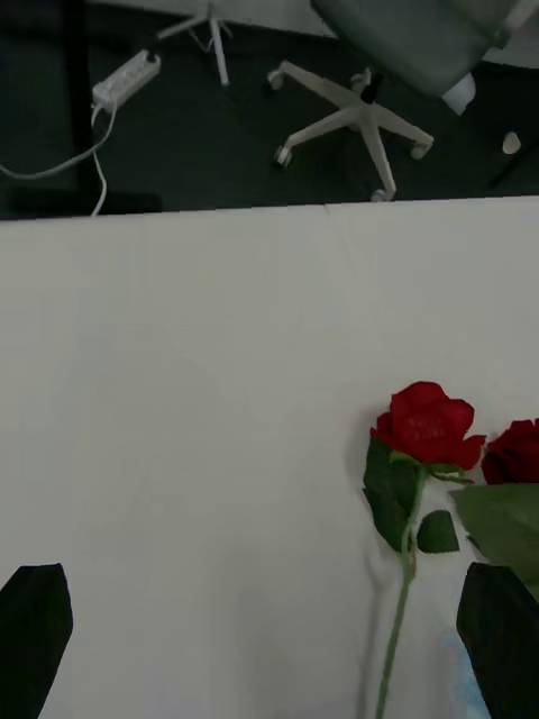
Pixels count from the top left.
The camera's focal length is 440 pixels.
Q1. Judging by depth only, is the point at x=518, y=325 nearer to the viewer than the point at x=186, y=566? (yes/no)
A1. no

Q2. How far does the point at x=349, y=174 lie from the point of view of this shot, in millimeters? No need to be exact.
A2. 1625 millimetres

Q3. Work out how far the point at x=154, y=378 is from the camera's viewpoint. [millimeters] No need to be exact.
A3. 353 millimetres

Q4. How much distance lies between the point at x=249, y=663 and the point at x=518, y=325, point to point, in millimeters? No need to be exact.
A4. 444 millimetres

